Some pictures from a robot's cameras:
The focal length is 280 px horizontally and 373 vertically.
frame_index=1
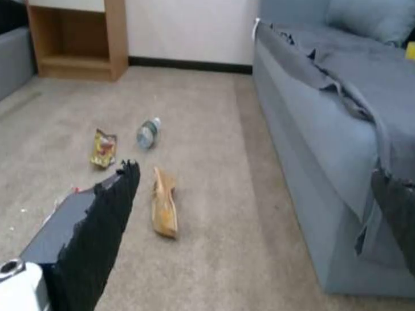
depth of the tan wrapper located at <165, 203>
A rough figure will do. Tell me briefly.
It's about 28 in away.

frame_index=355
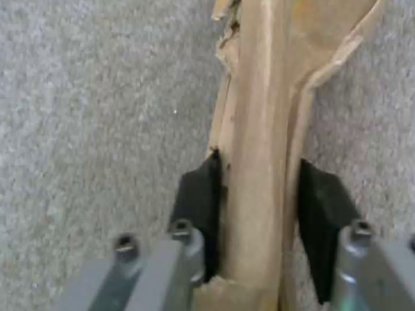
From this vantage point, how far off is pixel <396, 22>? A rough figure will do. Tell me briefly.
Depth: 6 in.

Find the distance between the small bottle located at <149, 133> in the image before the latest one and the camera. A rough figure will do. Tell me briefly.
It's 40 in away.

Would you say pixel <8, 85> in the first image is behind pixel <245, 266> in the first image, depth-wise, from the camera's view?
yes

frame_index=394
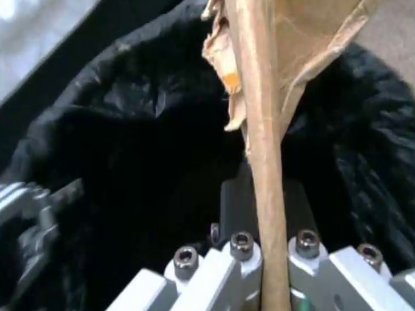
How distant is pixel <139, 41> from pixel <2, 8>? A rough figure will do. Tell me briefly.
They're about 13 in apart.

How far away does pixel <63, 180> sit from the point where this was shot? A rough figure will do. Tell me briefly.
Approximately 7 in.

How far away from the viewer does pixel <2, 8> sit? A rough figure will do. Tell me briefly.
17 in or so.

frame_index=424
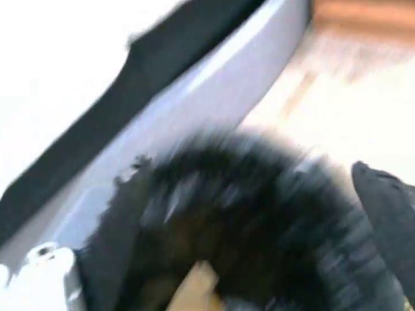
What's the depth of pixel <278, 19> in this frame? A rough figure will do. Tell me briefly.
That's 34 in.

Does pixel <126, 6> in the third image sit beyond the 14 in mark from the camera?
yes

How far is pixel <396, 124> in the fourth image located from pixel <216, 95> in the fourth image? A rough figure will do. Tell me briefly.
Somewhere around 19 in.

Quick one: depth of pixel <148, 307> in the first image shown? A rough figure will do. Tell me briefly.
About 21 in.

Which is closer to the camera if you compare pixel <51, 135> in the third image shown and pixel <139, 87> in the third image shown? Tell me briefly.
Pixel <51, 135> in the third image shown, it seems.

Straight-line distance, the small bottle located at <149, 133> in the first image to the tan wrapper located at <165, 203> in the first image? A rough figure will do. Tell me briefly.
Just about 14 in.

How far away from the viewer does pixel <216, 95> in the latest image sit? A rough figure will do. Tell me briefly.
30 in, roughly.

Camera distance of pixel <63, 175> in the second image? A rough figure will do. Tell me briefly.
Estimated at 6 in.

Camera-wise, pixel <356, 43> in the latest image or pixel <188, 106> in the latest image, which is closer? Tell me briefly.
Pixel <188, 106> in the latest image is nearer the lens.

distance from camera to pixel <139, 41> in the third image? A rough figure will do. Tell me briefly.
8 in, roughly.

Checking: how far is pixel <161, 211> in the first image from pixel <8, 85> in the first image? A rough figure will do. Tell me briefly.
Best guess: 42 in.

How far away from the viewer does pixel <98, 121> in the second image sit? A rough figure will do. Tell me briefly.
Estimated at 6 in.

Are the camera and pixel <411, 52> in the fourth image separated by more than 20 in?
yes

